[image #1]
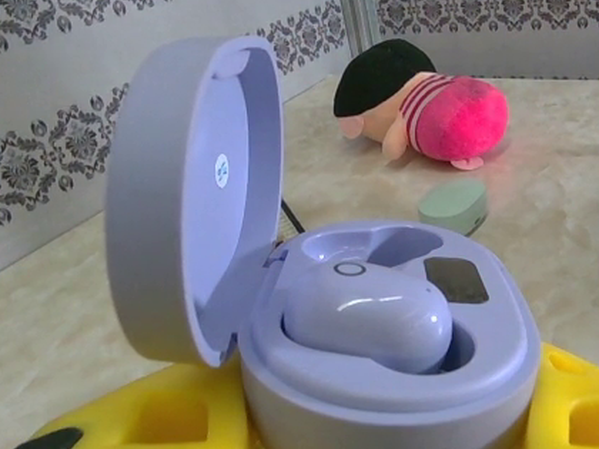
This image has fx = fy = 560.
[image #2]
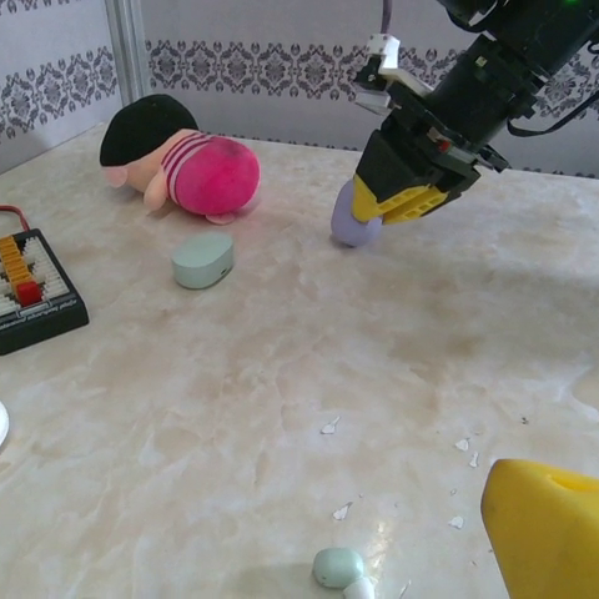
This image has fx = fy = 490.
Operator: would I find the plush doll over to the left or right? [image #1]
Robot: right
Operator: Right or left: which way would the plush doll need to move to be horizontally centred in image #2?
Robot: right
